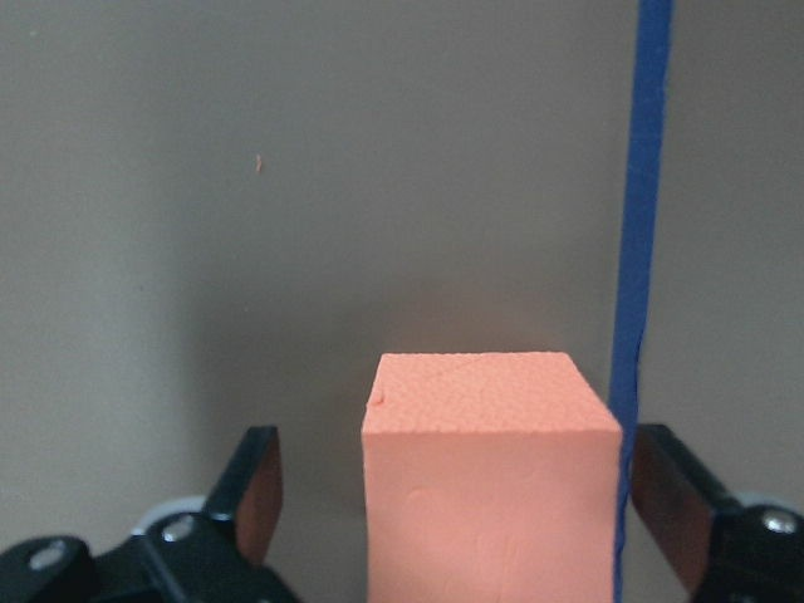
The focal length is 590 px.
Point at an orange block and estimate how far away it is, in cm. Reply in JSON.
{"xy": [493, 449], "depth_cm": 13.3}
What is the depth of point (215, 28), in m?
0.17
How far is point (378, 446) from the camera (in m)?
0.14
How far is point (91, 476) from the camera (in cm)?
20.4
